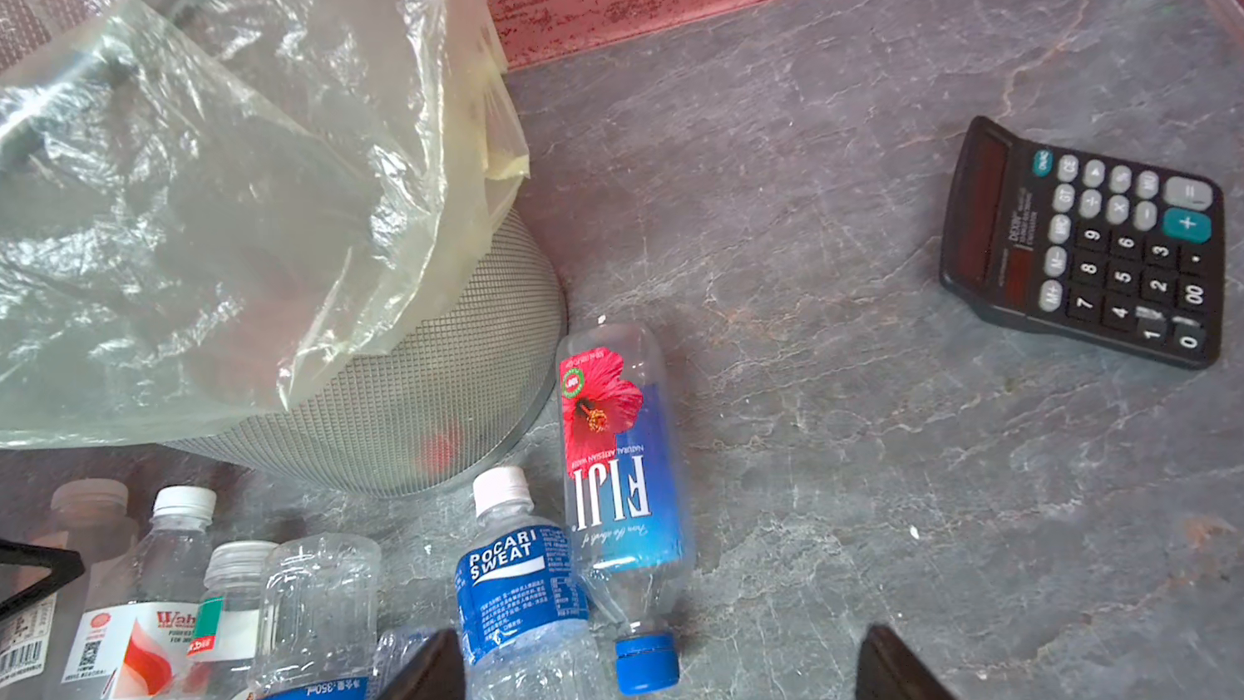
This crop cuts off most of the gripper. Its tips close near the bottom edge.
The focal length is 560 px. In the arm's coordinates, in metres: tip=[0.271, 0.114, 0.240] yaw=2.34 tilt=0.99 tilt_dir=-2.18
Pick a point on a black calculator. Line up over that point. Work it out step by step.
Black calculator: pixel (1086, 242)
Spot straight below the gripper: (775, 672)
Offset right in the picture ≈ 0.195 m
Offset up in the picture ≈ 0.203 m
Picture right, in the arm's axes = (cos(yaw), sin(yaw)) = (cos(2.34), sin(2.34)) = (-0.696, 0.718)
Picture up, in the arm's axes = (-sin(yaw), cos(yaw)) = (-0.718, -0.696)
Move = offset right · picture right + offset up · picture up = 0.195 · (-0.696, 0.718) + 0.203 · (-0.718, -0.696) = (-0.281, -0.001) m
New position = tip + move = (0.271, 0.114) + (-0.281, -0.001) = (-0.010, 0.113) m
Distance to move = √((-0.281)² + (-0.001)²) = 0.281 m
Lined up already (within 0.02 m)? 0.281 ≥ 0.02, so no
